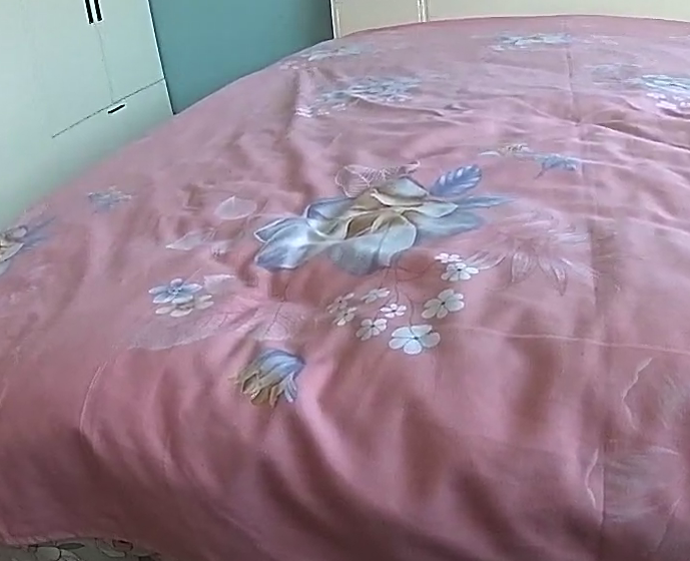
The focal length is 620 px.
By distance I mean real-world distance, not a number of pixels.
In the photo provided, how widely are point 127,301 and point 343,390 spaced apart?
255 millimetres

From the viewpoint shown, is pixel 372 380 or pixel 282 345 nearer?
pixel 372 380

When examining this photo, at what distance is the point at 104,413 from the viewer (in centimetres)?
41.2

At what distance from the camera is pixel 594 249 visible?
459 millimetres

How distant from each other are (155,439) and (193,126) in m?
0.92

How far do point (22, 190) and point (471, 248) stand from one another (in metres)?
2.00

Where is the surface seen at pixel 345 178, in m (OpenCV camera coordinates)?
(-0.003, -0.118, 0.706)

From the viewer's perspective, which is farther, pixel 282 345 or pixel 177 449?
pixel 282 345

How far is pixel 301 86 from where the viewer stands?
4.640ft

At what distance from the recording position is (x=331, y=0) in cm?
229.0

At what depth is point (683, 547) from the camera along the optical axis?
290 mm

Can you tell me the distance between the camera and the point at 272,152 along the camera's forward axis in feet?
2.89

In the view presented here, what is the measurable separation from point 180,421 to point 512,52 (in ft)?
4.46

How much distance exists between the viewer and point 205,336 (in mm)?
449

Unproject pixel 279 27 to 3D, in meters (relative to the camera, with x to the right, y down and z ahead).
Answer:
(-0.319, -1.106, 2.511)

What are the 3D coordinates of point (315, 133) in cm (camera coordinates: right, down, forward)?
(-5.0, -22.6, 92.7)

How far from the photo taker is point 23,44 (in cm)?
192.2

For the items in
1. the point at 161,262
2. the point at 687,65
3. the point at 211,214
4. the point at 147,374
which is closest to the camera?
the point at 147,374

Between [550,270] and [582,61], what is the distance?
1.06 metres

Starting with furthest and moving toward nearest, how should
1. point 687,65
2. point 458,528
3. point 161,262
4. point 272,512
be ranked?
point 687,65 → point 161,262 → point 272,512 → point 458,528

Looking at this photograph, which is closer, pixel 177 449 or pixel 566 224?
pixel 177 449

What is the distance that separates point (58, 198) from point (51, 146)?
138.6 cm

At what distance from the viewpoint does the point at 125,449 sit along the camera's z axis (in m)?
0.40
